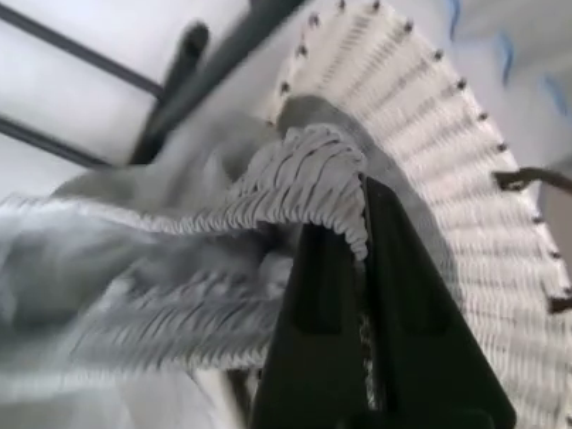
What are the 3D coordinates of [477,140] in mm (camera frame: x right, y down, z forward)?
(177, -68, 412)

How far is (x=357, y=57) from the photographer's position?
16.89 inches

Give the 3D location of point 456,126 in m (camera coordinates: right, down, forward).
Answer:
(0.160, -0.083, 0.422)

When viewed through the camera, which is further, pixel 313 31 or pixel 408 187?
pixel 408 187

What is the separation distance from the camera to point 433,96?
416 mm

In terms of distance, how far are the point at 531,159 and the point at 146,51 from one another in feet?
3.06

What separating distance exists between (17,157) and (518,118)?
1.05m

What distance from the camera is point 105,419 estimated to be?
0.67 m

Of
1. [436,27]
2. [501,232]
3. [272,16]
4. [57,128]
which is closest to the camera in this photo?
[272,16]

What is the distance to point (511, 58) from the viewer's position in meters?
1.03

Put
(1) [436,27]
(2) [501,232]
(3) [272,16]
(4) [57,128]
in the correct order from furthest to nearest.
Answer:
(1) [436,27] > (4) [57,128] > (2) [501,232] > (3) [272,16]

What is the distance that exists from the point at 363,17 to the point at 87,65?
18.00 inches

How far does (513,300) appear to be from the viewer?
0.47 meters

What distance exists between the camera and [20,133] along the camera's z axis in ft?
2.08

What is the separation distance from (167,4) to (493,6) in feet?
2.12

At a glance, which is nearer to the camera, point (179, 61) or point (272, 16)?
point (272, 16)

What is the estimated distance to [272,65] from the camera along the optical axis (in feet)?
2.63

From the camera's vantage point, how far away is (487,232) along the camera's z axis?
0.47 meters

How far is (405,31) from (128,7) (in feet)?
1.61

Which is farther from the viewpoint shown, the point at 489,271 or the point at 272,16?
the point at 489,271

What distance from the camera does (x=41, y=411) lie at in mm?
635

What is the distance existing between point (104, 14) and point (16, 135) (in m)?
0.22

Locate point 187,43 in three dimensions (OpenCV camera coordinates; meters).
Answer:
(-0.152, -0.267, 0.718)
